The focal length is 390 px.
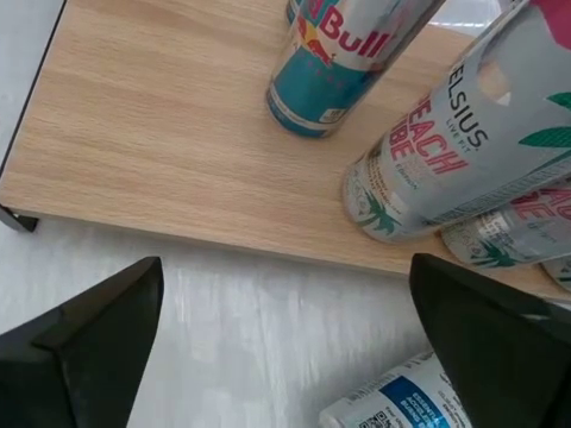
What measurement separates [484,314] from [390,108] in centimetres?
20.4

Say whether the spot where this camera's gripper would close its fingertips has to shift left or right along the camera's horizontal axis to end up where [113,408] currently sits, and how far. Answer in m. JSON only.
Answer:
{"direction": "left", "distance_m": 0.034}

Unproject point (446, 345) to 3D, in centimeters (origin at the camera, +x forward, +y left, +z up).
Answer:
(9.5, -3.8, -3.1)

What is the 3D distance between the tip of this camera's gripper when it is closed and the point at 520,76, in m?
0.090

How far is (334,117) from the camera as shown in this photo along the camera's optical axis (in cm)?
21.4

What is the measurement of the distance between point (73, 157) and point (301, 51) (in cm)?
12.7

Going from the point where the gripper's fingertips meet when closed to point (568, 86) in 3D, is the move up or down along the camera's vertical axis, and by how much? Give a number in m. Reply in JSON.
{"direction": "up", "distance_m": 0.053}

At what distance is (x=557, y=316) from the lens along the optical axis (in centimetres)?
7.3

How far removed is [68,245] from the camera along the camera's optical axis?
217mm

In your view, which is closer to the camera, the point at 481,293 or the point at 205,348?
the point at 481,293

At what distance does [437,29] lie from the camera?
0.987 ft

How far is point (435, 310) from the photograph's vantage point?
9.8 centimetres

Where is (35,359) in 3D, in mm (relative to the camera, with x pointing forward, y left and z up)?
(52, 36, -21)

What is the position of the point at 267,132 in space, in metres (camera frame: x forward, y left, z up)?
(0.228, 0.011, 0.048)

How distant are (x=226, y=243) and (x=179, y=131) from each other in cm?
6.9

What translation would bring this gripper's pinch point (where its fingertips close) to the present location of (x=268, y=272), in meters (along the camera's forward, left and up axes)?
(0.140, 0.012, -0.020)

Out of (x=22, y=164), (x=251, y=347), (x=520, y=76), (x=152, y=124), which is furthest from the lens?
(x=251, y=347)

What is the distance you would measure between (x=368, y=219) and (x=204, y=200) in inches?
3.48

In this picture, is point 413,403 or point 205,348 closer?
point 413,403

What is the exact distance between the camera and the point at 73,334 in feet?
0.198

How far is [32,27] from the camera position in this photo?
0.252 meters

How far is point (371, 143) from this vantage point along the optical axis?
0.248 metres

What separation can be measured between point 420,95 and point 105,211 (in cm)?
21.8

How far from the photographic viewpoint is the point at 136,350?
3.30 inches

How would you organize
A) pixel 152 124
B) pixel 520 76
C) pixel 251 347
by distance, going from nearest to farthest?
pixel 520 76 < pixel 152 124 < pixel 251 347

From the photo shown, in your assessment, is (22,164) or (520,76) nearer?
(520,76)
